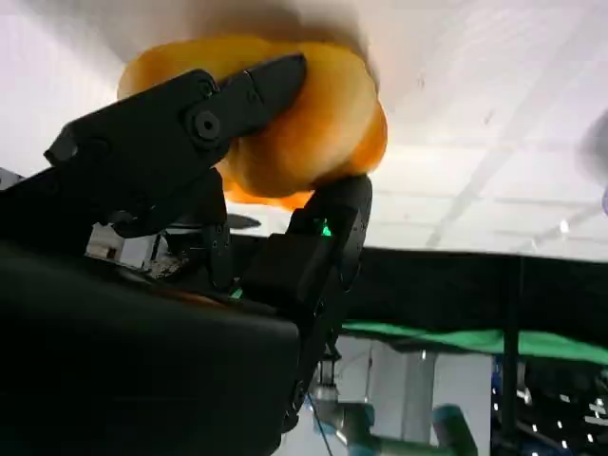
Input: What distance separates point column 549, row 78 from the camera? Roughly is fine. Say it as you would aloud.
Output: five inches
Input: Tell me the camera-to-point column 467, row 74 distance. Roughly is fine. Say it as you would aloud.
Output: six inches
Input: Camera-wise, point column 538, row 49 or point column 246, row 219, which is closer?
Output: point column 538, row 49
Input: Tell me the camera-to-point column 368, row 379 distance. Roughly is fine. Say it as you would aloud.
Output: sixty-one inches
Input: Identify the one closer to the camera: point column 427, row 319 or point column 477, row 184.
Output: point column 477, row 184
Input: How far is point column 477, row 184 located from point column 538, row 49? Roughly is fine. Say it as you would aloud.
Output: five inches
